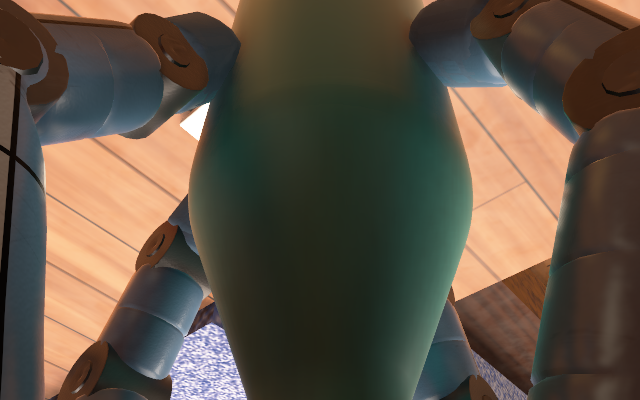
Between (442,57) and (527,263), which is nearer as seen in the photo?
(442,57)

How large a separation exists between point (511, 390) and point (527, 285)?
0.28 m

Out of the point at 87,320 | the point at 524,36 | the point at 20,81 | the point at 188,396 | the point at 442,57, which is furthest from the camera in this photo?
the point at 188,396

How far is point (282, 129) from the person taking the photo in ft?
0.29

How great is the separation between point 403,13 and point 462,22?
0.082 ft

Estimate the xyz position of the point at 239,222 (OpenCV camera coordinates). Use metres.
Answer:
(-0.012, 0.003, 0.087)

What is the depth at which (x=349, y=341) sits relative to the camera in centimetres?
7.4

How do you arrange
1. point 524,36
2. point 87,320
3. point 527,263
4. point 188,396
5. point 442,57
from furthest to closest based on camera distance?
1. point 188,396
2. point 87,320
3. point 527,263
4. point 442,57
5. point 524,36

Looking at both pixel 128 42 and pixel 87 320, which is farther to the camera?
pixel 87 320

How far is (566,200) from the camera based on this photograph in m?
0.06

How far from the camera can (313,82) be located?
0.09m

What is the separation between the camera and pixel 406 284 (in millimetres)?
81

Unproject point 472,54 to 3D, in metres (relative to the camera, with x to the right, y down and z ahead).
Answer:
(0.028, -0.026, 0.102)

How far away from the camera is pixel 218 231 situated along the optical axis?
91mm

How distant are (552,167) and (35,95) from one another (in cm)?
51.2

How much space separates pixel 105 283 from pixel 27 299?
625mm

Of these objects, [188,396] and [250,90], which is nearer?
[250,90]

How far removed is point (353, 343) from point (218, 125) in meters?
0.05

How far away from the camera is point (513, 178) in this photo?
20.63 inches

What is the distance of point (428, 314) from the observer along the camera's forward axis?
8.4 cm

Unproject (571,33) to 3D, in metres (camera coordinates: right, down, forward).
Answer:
(0.035, -0.023, 0.079)

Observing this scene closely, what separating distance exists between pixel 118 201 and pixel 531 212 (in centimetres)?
40.6

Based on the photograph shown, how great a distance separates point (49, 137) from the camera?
0.08 meters
